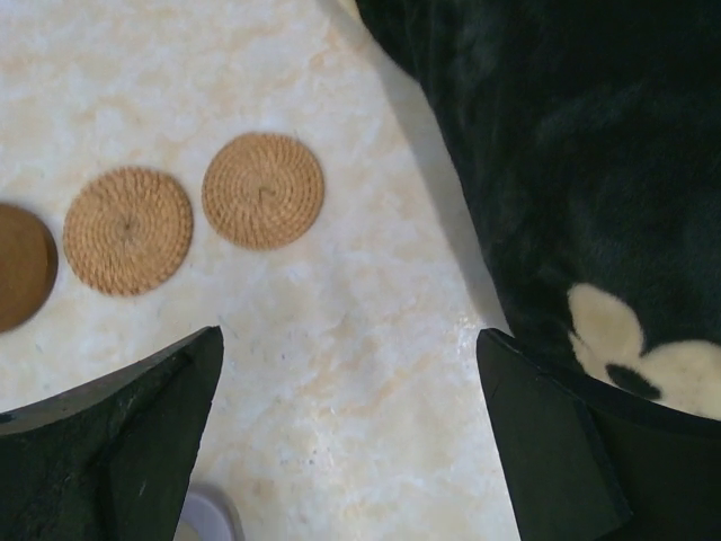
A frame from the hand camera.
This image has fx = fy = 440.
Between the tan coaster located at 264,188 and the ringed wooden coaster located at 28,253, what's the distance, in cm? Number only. 19.5
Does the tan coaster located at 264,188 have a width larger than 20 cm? No.
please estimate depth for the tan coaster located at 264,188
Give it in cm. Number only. 35.3
